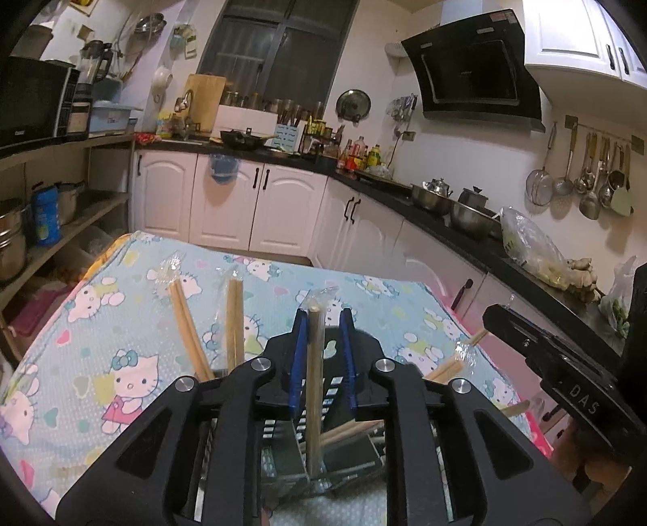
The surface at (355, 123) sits 190.2 cm from the camera.
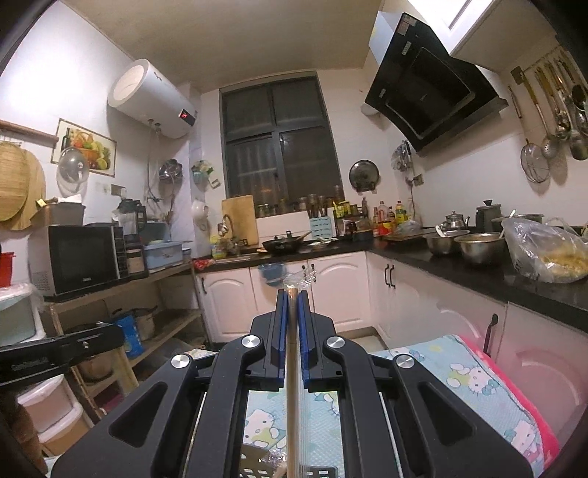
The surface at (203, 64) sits 162.1 cm from the camera.
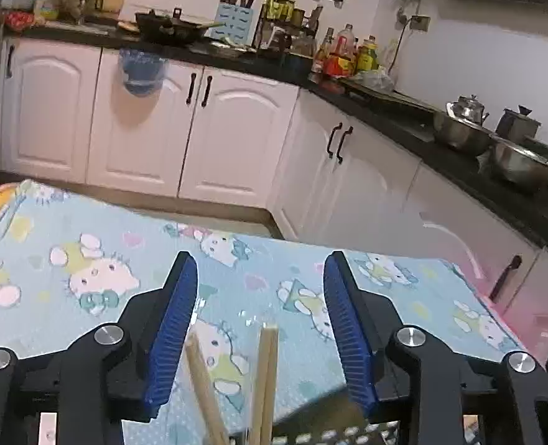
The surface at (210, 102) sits 145.3 cm from the camera.
